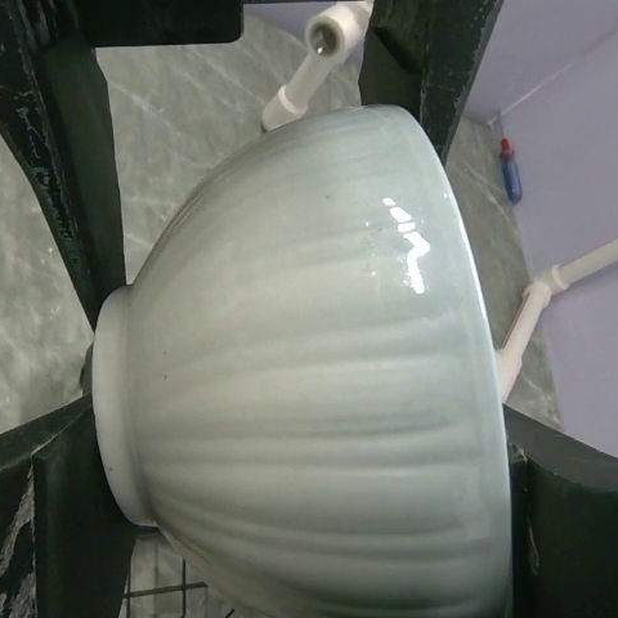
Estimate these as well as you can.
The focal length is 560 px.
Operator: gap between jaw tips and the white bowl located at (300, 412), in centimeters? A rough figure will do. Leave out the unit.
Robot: 7
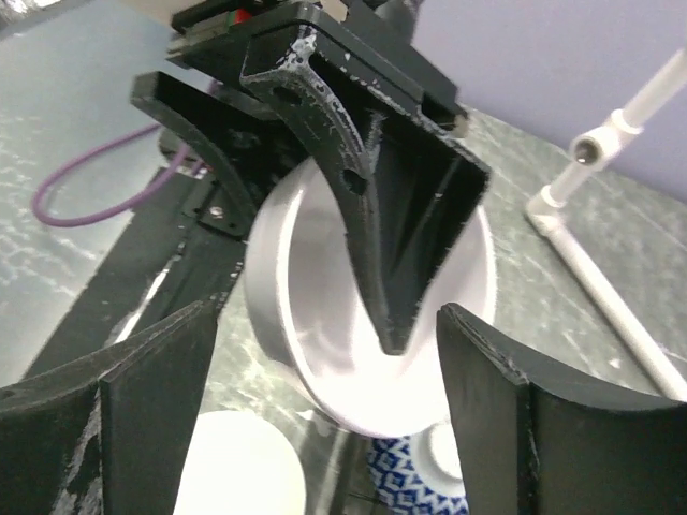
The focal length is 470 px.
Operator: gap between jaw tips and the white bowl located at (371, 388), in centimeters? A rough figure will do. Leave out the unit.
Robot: 6
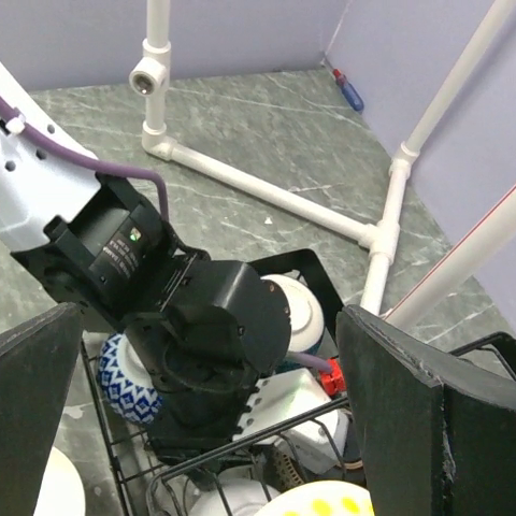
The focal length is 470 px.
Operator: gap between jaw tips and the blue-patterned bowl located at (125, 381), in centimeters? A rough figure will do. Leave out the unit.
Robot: 32
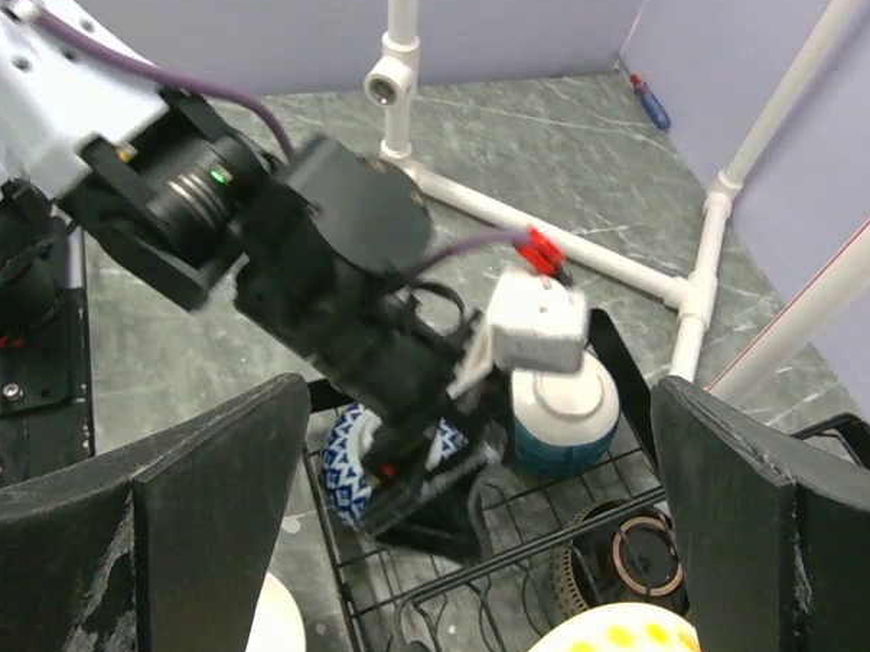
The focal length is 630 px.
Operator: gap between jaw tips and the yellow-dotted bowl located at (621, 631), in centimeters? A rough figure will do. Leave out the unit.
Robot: 14
